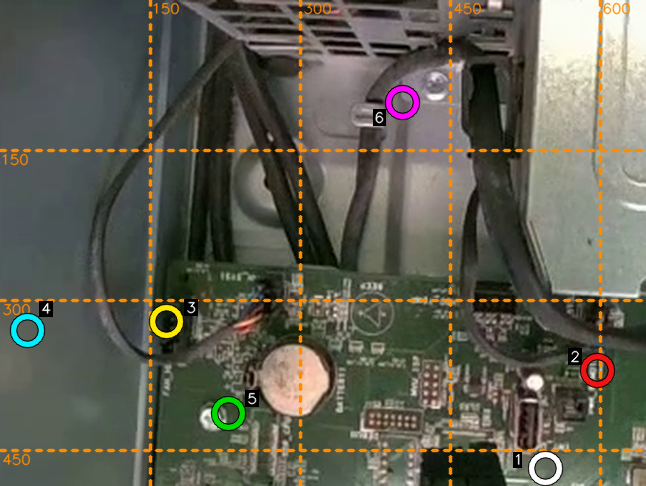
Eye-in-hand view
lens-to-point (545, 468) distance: 21.2 centimetres
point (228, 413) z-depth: 22.6 centimetres
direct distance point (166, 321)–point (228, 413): 3.3 centimetres
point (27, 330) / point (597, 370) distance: 14.5 centimetres
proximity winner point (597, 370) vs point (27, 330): point (27, 330)
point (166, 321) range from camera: 21.9 centimetres
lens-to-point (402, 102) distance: 22.4 centimetres
